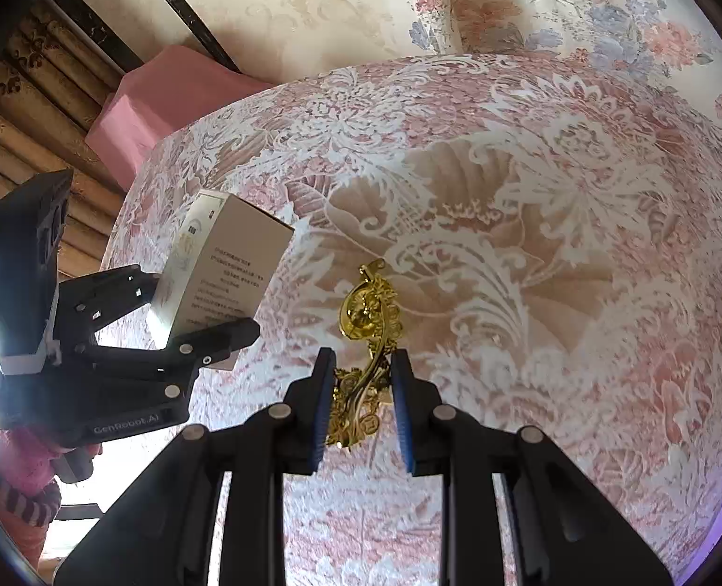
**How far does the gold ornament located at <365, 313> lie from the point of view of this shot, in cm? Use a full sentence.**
From the viewpoint of this photo, the gold ornament located at <365, 313> is 13.0 cm away.

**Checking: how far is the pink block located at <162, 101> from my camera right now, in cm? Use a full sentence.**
The photo places the pink block located at <162, 101> at a depth of 41.4 cm.

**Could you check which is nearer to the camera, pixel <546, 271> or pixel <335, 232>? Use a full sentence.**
The nearer to the camera, of pixel <546, 271> and pixel <335, 232>, is pixel <546, 271>.

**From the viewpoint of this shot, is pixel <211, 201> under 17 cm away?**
Yes

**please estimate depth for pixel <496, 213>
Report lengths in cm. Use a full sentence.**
The distance from the camera to pixel <496, 213> is 16.3 cm.

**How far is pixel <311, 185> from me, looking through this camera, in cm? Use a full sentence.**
The camera depth at pixel <311, 185> is 21.7 cm.

